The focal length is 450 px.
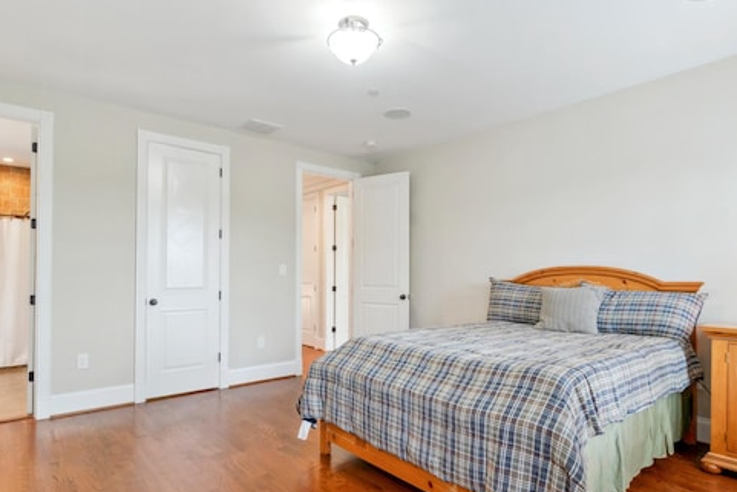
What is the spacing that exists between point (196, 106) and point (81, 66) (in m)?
0.87

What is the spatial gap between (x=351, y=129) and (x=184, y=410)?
114 inches

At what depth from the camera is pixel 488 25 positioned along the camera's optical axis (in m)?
2.54

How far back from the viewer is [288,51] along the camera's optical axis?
2811 mm

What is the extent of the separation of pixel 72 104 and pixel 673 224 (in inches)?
179

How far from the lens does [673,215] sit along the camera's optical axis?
3185 millimetres

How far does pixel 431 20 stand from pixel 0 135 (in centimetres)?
420

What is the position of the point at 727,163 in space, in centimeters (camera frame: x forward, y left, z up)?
(298, -233, 53)

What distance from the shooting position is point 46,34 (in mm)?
2624

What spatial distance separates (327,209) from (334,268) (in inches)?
34.2

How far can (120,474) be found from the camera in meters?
2.37

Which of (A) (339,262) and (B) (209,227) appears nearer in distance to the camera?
(B) (209,227)

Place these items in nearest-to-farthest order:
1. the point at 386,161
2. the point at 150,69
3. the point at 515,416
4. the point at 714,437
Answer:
the point at 515,416
the point at 714,437
the point at 150,69
the point at 386,161

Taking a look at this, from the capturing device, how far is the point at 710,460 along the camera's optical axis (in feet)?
8.18

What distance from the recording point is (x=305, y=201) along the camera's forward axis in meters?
6.92

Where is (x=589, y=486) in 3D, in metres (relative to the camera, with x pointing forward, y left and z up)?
(1.76, -0.89, -0.97)

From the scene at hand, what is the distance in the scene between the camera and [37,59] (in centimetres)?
292

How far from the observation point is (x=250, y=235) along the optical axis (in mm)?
4482

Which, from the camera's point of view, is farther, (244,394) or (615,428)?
(244,394)

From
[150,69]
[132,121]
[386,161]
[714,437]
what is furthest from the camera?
[386,161]

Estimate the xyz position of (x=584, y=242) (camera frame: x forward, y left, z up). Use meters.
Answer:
(3.64, -1.74, 0.02)

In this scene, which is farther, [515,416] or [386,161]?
[386,161]

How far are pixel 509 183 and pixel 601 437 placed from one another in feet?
8.92
